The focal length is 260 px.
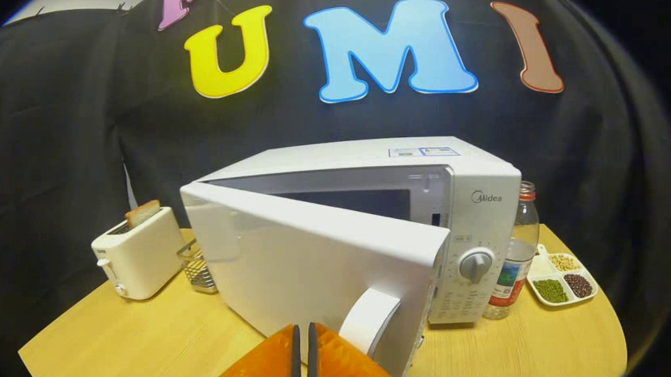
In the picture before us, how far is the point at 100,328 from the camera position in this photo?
0.293m

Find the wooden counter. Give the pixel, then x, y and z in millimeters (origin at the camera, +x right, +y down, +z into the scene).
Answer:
[129,358], at (-336, 310, 239)

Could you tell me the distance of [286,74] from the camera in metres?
0.583

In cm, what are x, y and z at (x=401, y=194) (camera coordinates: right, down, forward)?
(6.8, 0.6, 26.3)

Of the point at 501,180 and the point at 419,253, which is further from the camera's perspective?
the point at 501,180

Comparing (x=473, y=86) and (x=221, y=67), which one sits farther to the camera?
(x=221, y=67)

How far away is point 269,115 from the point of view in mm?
629

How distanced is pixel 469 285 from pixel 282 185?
254 millimetres

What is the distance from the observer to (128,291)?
38.7 centimetres

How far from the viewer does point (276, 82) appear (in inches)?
23.45

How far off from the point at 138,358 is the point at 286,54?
2.598 feet

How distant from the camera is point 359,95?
55.7 centimetres

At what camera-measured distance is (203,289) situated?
42.9 centimetres

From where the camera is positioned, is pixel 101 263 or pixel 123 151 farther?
pixel 123 151

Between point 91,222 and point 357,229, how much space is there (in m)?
1.015

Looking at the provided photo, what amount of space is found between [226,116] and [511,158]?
0.724 m

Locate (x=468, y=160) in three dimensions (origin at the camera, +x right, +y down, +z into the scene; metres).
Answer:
(0.138, -0.038, 0.249)

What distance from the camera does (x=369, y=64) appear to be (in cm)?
52.5
